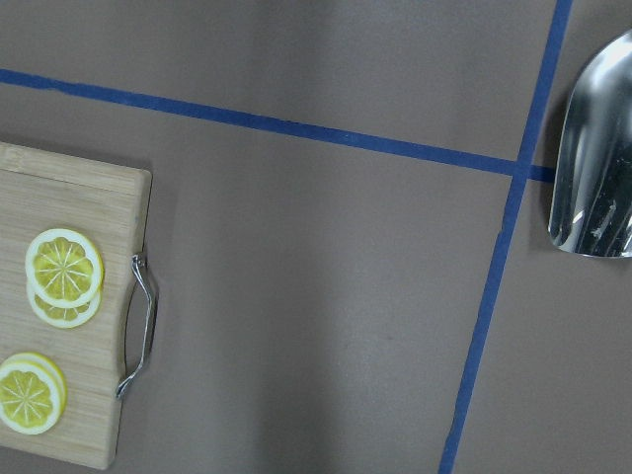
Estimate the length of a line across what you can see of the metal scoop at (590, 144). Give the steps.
Actual size ≈ 12.5 cm
Endpoints: (590, 62), (590, 255)
Size in the image = 255 - 62 = 193 px
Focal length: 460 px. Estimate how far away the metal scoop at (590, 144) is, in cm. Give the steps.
Depth = focal length · actual size / size in the image = 460 · 12.5 / 193 = 29.8 cm
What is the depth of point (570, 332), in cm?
32.8
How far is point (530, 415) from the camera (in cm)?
33.9
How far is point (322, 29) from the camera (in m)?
0.315
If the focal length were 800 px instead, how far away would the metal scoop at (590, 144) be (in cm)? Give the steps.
Depth = focal length · actual size / size in the image = 800 · 12.5 / 193 = 51.8 cm
